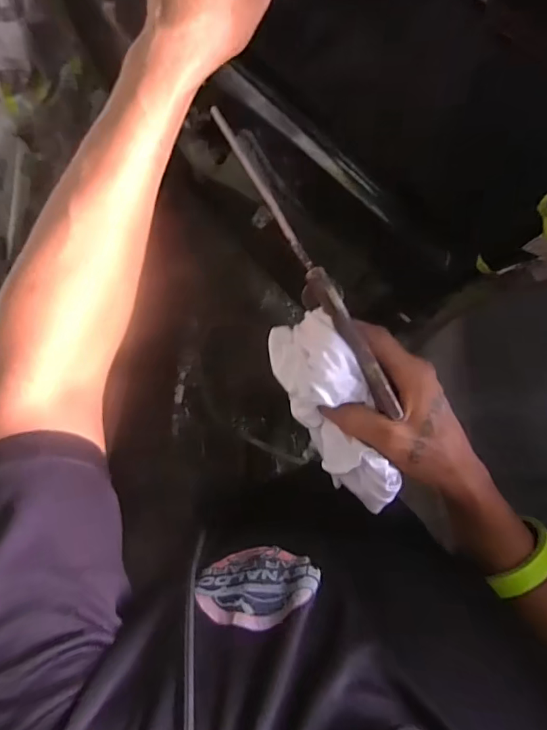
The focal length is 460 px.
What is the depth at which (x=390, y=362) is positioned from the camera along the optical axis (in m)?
0.35

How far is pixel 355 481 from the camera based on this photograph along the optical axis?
36.2cm

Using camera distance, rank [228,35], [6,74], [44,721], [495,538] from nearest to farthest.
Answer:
[44,721], [228,35], [495,538], [6,74]

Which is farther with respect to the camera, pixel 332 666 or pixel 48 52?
pixel 48 52

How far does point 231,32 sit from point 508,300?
2.440ft

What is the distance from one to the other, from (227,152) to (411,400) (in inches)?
28.84

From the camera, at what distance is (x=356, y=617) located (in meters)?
0.27

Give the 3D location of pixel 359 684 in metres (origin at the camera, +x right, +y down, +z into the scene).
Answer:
(0.042, 0.156, 0.226)

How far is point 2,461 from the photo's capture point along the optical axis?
25.6cm

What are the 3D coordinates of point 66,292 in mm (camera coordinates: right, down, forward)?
(-132, -46, 295)

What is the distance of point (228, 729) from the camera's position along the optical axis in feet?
0.66

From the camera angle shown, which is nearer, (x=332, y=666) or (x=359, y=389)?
(x=332, y=666)

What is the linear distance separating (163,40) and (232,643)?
366 millimetres

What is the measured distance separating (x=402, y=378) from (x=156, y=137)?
9.50 inches

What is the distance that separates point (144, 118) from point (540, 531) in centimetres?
45.2

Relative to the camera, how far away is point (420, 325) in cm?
87.5

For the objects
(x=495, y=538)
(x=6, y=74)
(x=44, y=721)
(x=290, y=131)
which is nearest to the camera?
(x=44, y=721)

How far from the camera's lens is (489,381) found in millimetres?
940

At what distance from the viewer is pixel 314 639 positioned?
24.5cm

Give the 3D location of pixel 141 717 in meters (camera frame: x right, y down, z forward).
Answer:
(-0.056, 0.150, 0.197)

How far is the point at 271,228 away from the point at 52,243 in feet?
2.36

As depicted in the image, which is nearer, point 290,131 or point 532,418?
point 290,131

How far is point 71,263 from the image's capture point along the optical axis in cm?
29.5
